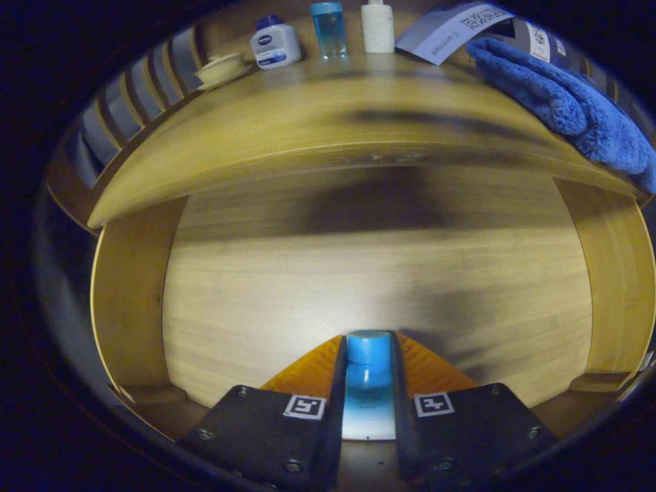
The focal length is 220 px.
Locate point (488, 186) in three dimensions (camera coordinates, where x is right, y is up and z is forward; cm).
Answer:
(16.0, 7.4, 18.0)

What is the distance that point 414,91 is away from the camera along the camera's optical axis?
10.0 cm

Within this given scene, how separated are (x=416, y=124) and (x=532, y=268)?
18.1 cm

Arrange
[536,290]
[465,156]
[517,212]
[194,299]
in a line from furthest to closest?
1. [194,299]
2. [517,212]
3. [536,290]
4. [465,156]

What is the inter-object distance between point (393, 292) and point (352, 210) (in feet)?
0.296

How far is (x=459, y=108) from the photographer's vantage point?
0.279 ft

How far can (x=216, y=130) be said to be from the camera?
0.116 meters

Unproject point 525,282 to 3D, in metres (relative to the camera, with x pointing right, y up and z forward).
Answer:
(0.172, -0.036, 0.138)

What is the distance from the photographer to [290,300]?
18.3cm

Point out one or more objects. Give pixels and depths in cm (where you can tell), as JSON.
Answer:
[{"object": "countertop", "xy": [310, 116]}, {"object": "open drawer", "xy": [372, 288], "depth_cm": 17.2}]

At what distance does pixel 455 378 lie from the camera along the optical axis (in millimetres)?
69

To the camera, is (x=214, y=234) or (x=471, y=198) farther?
(x=214, y=234)

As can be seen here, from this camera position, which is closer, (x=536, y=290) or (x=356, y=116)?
(x=356, y=116)

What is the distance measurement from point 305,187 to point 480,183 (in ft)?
0.593

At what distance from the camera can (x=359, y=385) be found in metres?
0.104

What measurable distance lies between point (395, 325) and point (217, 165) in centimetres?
16.9

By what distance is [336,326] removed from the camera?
0.166 meters

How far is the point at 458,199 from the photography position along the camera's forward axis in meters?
0.182
